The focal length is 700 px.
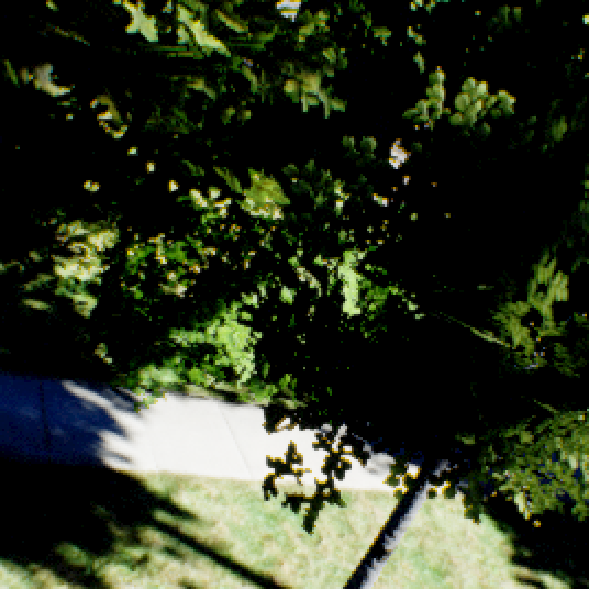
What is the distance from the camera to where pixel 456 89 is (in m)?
3.47

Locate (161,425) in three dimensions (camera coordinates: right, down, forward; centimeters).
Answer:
(-115, 117, 612)

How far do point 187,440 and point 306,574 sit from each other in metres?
1.62

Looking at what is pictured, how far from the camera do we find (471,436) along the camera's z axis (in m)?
3.25

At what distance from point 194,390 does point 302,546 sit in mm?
2067

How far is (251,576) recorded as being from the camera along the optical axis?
192 inches

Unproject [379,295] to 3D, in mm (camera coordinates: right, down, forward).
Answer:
(829, 45, 6750)

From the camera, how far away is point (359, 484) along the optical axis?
6553mm

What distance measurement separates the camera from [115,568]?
14.7 ft

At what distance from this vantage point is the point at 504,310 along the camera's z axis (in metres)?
2.67

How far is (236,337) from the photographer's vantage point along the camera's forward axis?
6.43m

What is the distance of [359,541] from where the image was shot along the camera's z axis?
5743 mm

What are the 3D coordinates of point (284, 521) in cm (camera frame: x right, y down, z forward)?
(-7, 188, 558)

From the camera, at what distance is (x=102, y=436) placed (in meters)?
5.65
